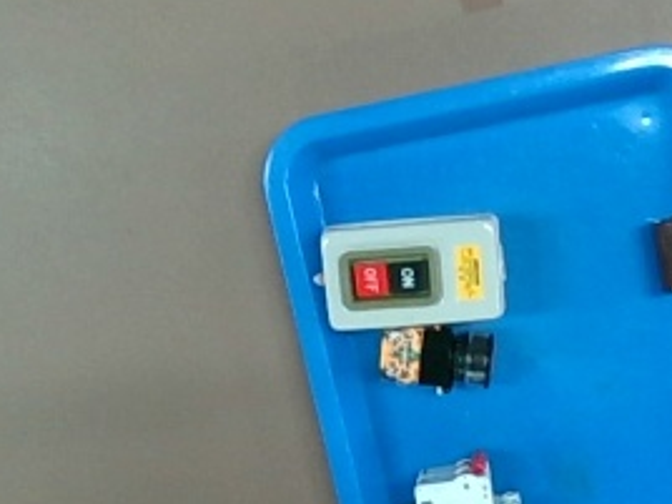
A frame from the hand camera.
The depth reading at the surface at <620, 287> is 573 millimetres.
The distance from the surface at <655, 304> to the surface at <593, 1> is 181 millimetres.
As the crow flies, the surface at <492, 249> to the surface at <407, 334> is 73 millimetres.
